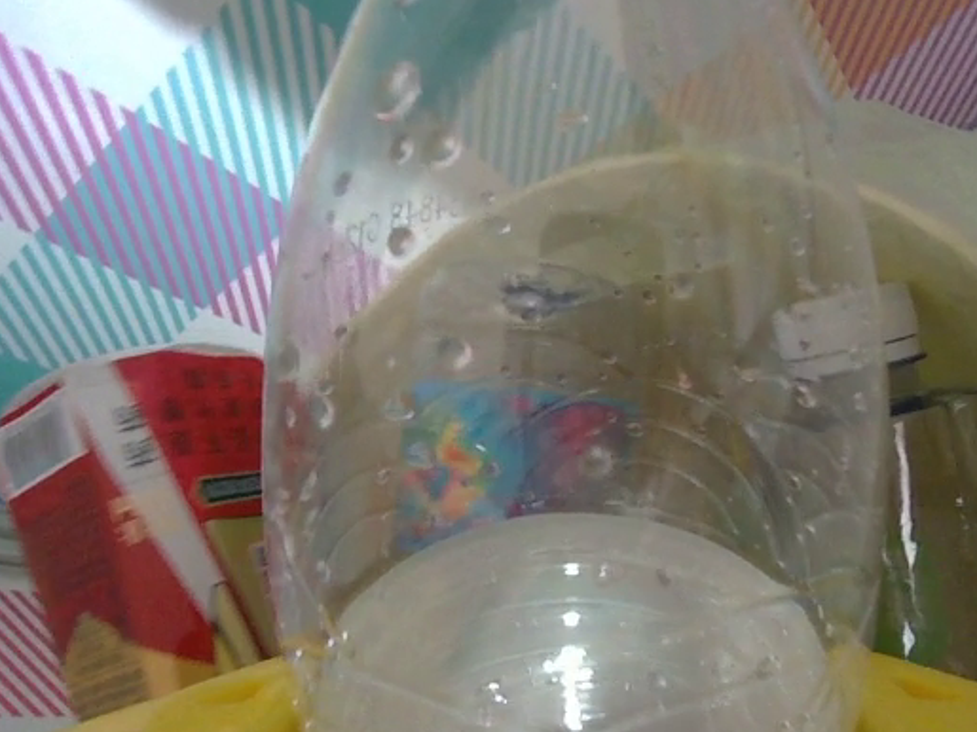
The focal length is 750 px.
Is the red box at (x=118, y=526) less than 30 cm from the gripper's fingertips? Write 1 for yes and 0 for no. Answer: 1
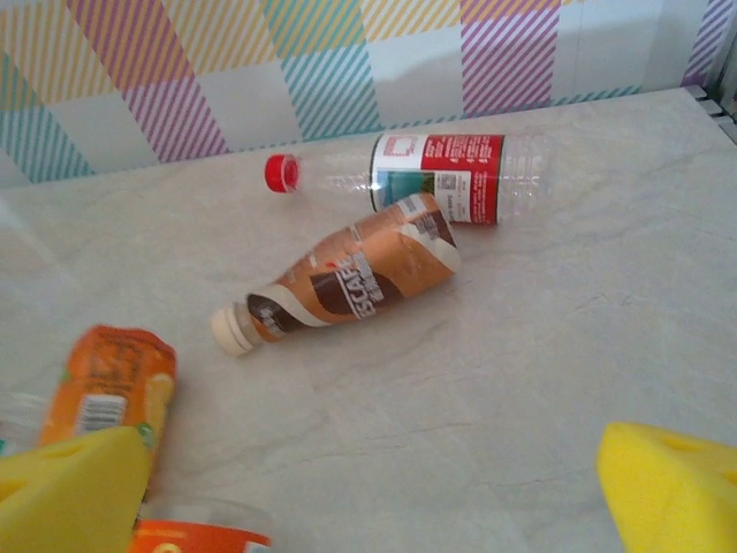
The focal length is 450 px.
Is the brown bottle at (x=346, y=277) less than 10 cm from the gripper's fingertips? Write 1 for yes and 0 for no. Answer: 0
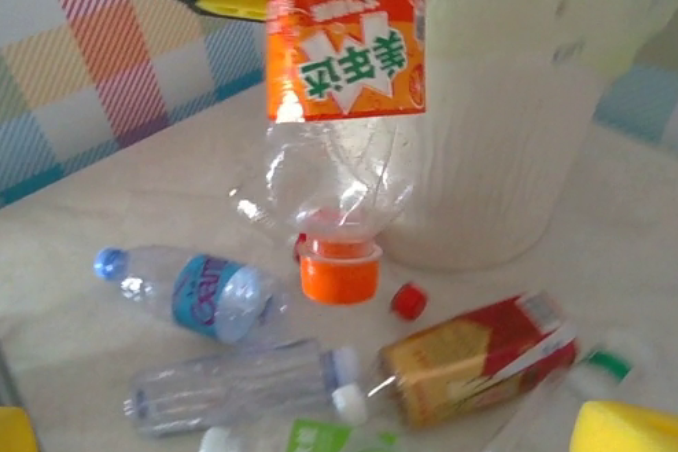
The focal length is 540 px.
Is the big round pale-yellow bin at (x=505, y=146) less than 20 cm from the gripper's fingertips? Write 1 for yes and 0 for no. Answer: 0
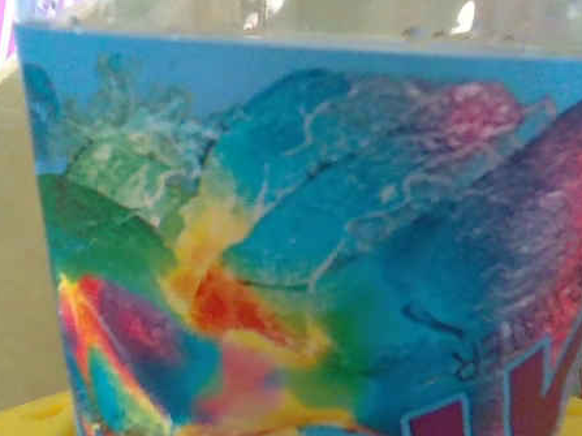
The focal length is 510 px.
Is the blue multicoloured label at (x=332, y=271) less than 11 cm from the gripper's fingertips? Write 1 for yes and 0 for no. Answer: 1
